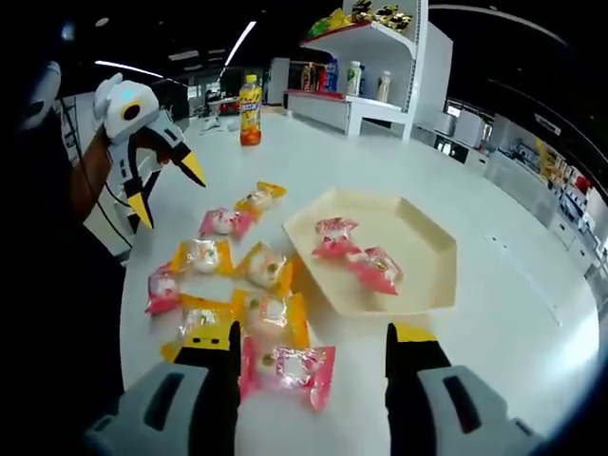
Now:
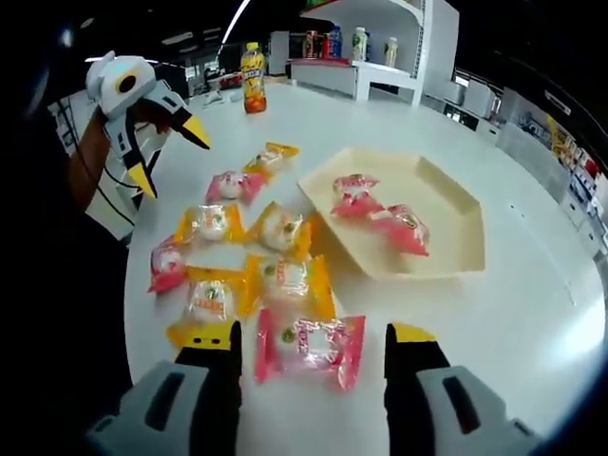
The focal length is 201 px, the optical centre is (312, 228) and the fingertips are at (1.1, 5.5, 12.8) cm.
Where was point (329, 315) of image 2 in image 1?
[304, 345]
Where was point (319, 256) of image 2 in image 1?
[298, 294]
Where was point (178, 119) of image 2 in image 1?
[177, 154]
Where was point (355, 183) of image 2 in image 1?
[335, 227]
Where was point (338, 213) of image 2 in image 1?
[318, 254]
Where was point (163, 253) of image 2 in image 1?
[160, 279]
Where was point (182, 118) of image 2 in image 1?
[182, 153]
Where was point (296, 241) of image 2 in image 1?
[279, 280]
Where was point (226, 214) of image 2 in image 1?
[218, 249]
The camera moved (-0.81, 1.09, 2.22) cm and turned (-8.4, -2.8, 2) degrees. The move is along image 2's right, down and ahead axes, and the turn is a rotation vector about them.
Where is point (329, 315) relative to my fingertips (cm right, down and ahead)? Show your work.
In image 1: (304, 345)
Lens distortion: too large to triangulate
Depth ≈ 12.0 cm
Right of the camera ≈ 1.0 cm
Down from the camera ≈ 5.6 cm
Offset = (right, down, depth) − fingertips = (1.0, 5.6, 12.0) − (1.1, 5.5, 12.8) = (-0.1, 0.1, -0.8) cm
Between the fingers? yes
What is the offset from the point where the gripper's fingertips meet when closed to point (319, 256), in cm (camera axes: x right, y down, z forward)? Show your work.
In image 1: (298, 294)
Lens distortion: small
Without the rotation = (298, 294) rotated by (8.4, 2.8, -2) degrees = (310, 263)
Parallax in x = 310 − 319 = -9 px, too small to triangulate
Depth ≈ 15.2 cm
Right of the camera = (x − centre x) × depth / focal length = (319 − 312) × 15.2 / 201 = 0.5 cm
Down from the camera = (y − centre y) × depth / focal length = (256 − 228) × 15.2 / 201 = 2.1 cm
Offset = (right, down, depth) − fingertips = (0.5, 2.1, 15.2) − (1.1, 5.5, 12.8) = (-0.6, -3.4, 2.4) cm
Between the fingers? no
